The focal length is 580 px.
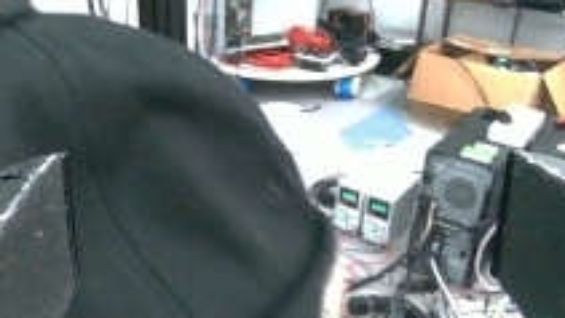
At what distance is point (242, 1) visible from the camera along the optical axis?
9.763ft

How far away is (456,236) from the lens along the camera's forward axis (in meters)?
1.516

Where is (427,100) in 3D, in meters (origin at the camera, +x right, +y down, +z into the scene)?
(0.629, -0.260, 2.648)

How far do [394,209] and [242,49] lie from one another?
1.494 m

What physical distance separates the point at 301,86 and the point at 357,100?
0.316 m

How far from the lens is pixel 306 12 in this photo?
3089 millimetres

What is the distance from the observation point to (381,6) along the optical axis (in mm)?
3355

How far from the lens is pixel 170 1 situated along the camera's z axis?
47.68 inches

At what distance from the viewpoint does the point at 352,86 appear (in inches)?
115.38

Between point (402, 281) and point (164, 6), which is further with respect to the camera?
point (402, 281)

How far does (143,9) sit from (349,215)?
86.0 centimetres

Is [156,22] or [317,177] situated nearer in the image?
[156,22]

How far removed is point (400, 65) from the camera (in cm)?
318.3

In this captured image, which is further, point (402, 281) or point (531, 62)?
point (531, 62)

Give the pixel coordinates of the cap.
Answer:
(113, 233)

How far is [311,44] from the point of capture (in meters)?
2.886

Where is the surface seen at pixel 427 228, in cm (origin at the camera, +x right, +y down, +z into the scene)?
(36.7, 17.9, 154.0)

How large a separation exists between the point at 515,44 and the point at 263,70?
51.80 inches
